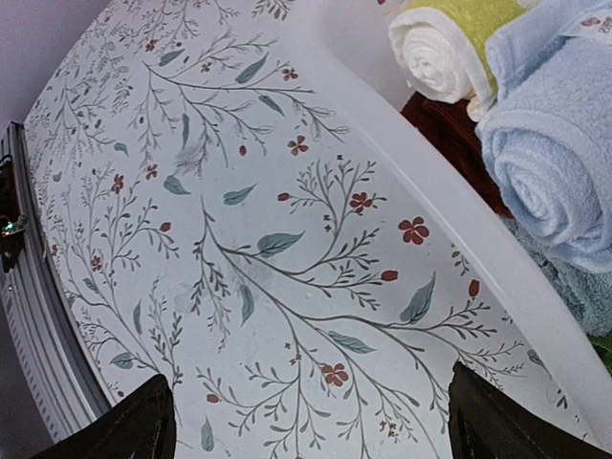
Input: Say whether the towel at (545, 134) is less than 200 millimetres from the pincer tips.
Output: yes
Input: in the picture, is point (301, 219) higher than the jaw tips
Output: yes
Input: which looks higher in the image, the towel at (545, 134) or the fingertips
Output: the towel at (545, 134)
